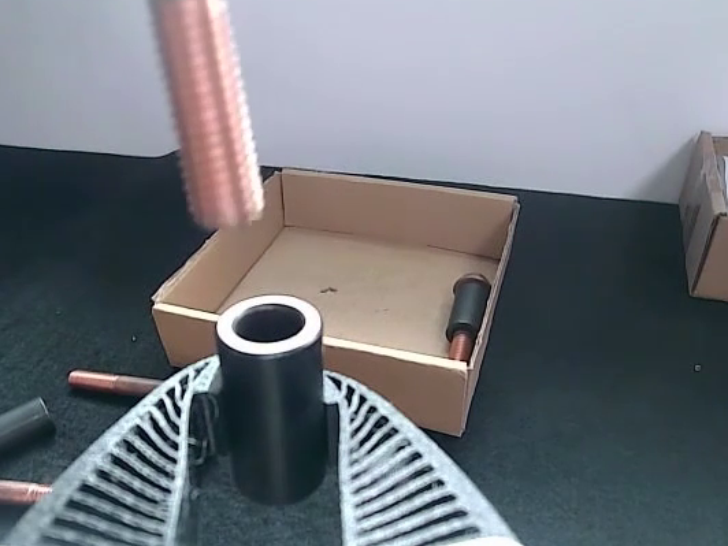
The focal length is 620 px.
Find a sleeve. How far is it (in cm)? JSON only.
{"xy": [270, 370], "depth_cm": 11.0}
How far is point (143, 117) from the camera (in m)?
0.555
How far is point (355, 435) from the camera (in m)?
0.111
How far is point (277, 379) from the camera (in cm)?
11.1
